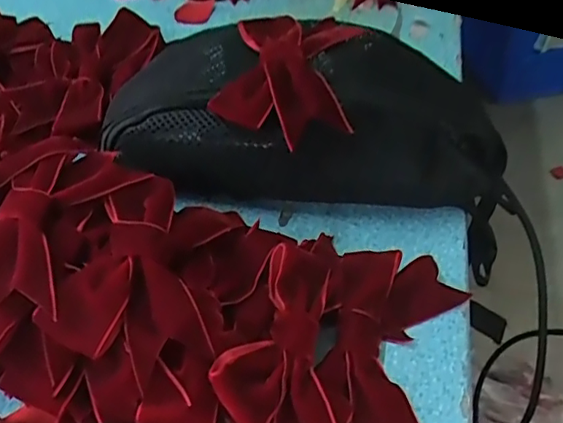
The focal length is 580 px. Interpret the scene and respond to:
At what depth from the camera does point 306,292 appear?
32.3 cm

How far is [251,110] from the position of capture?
0.350 m

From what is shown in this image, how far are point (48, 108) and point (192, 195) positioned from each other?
0.142 meters

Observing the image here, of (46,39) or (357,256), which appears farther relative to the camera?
(46,39)

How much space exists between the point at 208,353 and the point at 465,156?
217 mm

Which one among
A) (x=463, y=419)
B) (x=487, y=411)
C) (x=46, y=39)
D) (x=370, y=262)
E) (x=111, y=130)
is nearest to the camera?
(x=463, y=419)

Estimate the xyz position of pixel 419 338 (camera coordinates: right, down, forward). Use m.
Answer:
(0.083, 0.077, 0.347)

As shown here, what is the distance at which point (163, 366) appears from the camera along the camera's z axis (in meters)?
0.285

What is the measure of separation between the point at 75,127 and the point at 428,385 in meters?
0.311

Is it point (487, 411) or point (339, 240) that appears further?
point (487, 411)

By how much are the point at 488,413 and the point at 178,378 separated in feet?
2.198

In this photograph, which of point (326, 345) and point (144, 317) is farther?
point (326, 345)

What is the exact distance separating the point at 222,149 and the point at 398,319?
15.3 centimetres

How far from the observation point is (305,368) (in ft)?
0.996

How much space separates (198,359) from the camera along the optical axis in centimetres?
28.7

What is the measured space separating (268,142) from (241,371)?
0.467ft

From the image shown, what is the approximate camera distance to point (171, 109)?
1.221 feet

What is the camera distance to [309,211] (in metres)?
0.404

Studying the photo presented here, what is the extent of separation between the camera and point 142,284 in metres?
0.291

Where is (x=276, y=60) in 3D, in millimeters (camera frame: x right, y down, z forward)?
(-3, -97, 370)

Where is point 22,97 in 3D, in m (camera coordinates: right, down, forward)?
(-0.204, -0.090, 0.452)

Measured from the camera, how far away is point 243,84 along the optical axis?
365 mm

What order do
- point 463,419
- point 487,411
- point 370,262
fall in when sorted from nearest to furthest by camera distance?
point 463,419 < point 370,262 < point 487,411
